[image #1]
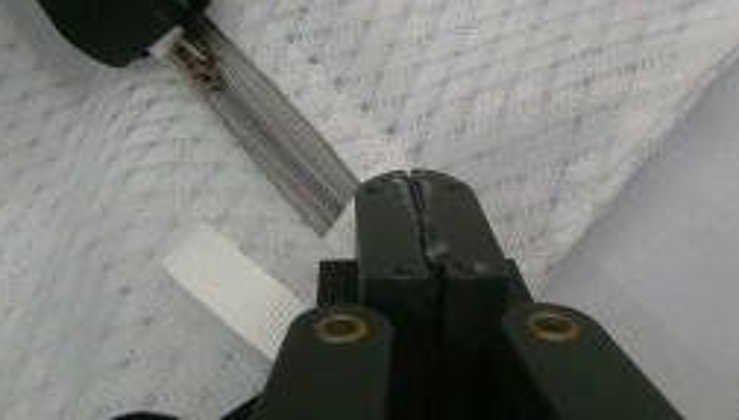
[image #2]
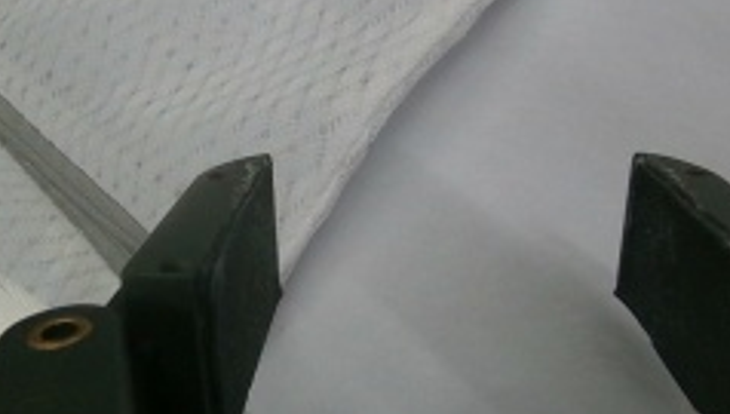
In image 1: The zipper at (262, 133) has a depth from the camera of 5.0 in.
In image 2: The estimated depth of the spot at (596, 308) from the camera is 4.7 in.
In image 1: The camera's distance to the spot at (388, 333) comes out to 2.7 in.
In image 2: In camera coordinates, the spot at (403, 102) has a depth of 5.9 in.
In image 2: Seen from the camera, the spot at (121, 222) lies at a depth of 6.1 in.
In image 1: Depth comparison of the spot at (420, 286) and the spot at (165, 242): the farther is the spot at (165, 242).
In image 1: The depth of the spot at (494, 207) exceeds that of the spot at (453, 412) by 1.5 in.
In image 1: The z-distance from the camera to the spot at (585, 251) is 4.4 in.
